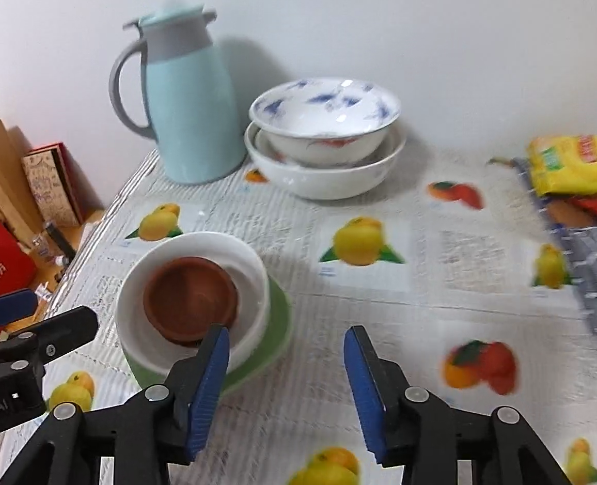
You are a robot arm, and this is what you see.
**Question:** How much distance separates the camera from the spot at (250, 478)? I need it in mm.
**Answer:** The spot at (250, 478) sits about 190 millimetres away.

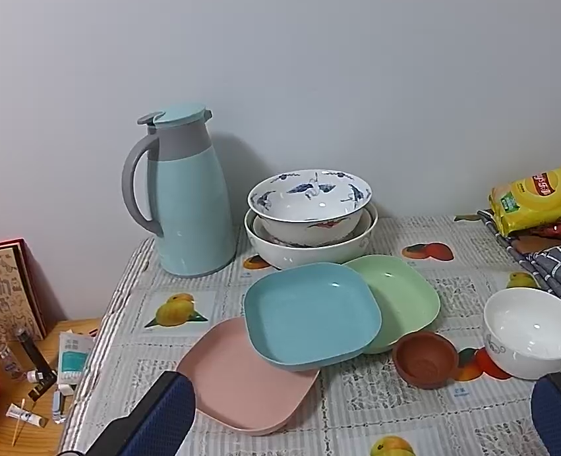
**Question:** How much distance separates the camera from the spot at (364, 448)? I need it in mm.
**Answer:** The spot at (364, 448) sits about 333 millimetres away.

